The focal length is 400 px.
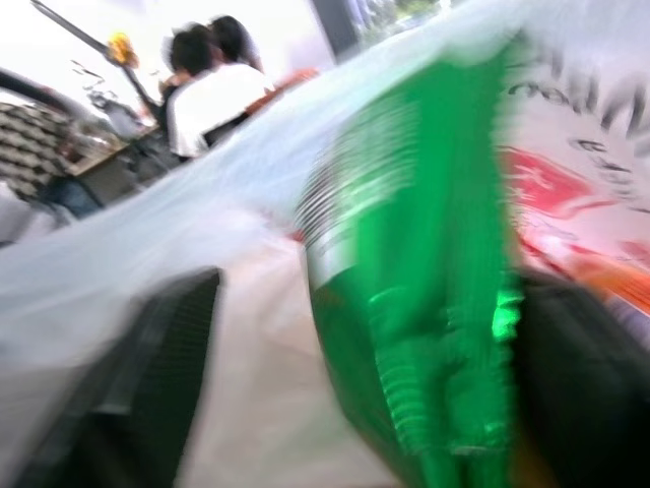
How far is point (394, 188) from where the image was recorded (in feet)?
0.26

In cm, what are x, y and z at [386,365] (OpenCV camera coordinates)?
(1.1, 2.0, 6.7)

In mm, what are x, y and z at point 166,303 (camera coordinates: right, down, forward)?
(-30, 11, 77)

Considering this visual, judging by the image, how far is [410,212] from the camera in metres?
0.07

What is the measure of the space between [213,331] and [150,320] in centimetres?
2.4

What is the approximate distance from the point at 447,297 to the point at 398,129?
3.9 centimetres

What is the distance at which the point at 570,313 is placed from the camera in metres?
0.07

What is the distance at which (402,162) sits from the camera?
0.266 ft

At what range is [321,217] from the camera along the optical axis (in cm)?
9.4

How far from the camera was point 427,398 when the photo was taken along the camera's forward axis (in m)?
0.06

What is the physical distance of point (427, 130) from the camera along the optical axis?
8.1cm

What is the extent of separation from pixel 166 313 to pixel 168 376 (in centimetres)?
1.1

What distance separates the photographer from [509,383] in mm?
74

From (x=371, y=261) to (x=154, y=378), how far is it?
42 millimetres

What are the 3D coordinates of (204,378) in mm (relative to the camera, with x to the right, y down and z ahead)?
(-28, 33, 97)

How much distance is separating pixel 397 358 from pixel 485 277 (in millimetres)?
20

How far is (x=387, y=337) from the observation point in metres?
0.07
